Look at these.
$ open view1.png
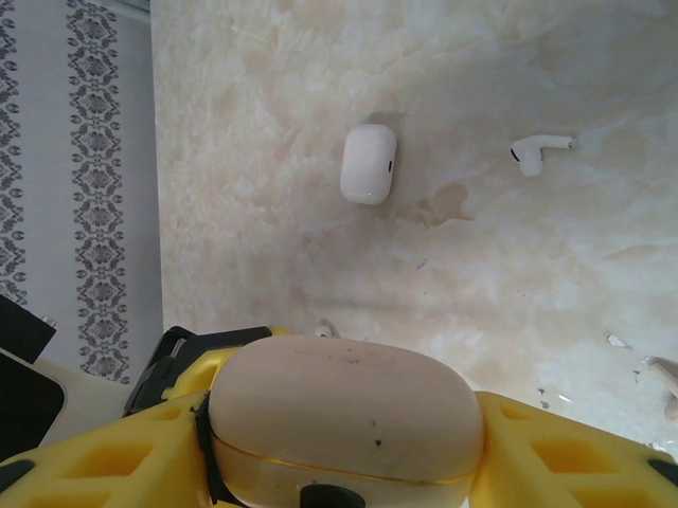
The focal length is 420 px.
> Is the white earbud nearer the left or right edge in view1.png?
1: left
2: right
2
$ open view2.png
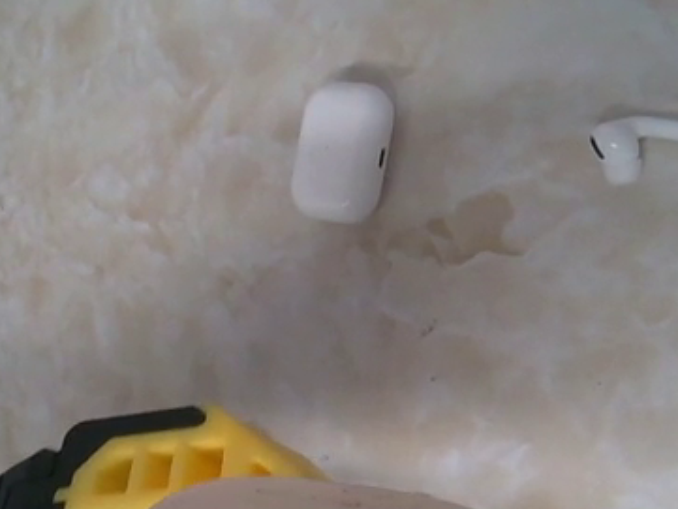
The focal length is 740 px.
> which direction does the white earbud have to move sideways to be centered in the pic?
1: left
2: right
1
